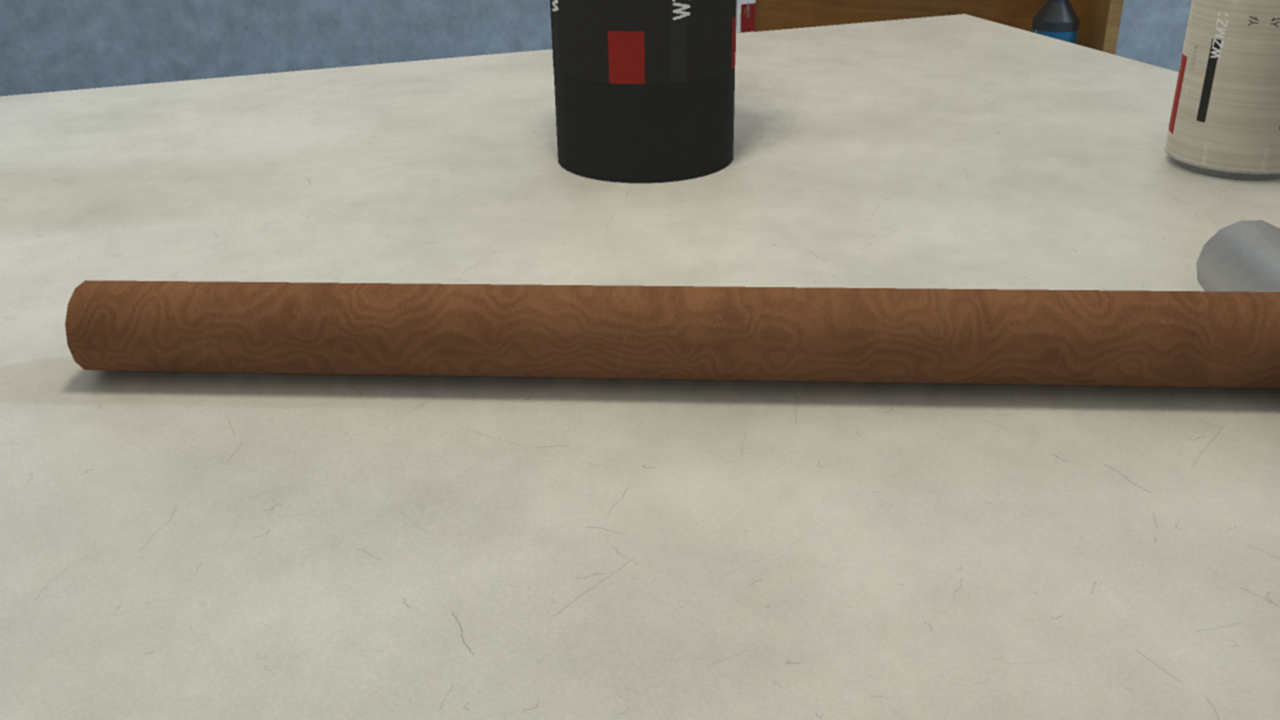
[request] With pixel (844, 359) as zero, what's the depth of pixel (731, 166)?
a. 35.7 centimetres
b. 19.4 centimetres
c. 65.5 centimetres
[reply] b
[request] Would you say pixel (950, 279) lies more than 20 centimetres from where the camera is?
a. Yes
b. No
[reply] a
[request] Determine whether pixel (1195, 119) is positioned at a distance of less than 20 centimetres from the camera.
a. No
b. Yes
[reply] a
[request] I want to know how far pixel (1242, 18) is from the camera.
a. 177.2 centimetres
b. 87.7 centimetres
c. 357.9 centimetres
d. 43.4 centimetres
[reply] d
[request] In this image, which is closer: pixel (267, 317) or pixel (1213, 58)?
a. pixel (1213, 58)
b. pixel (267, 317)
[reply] b
